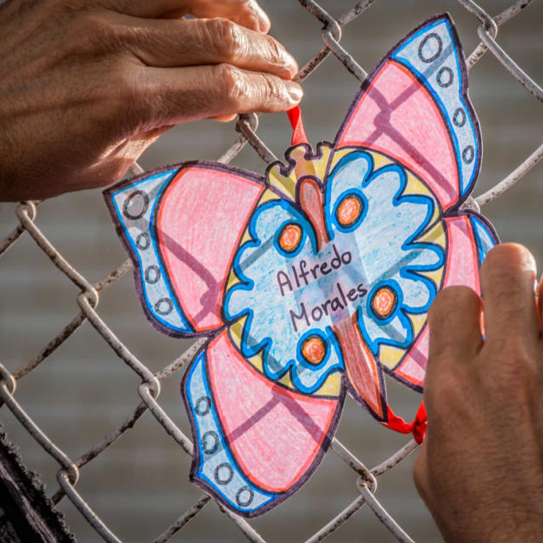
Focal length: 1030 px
Prompt: Report the depth value at the point at (255,282).
Response: About 45.6 cm from the camera.

Prompt: What's the camera depth reading for the paper butterfly cutout?
Response: 44.8 cm or so.

Prompt: How much distance separates the camera from the point at (210,292)?
Response: I'd estimate 46.2 cm.

Prompt: Camera distance of the point at (97,129)?
Response: Roughly 44.5 cm.

Prompt: What's the depth of the point at (221,283) in this frame?
Response: Somewhere near 46.0 cm.

Prompt: How far would I have to move to get from the paper butterfly cutout located at (311,269) to the point at (221,283) in a straight line?
Response: Somewhere around 4.3 cm.

Prompt: Please compute the straight-line distance between the point at (210,292) and the point at (255,282).
Response: Roughly 2.2 cm.

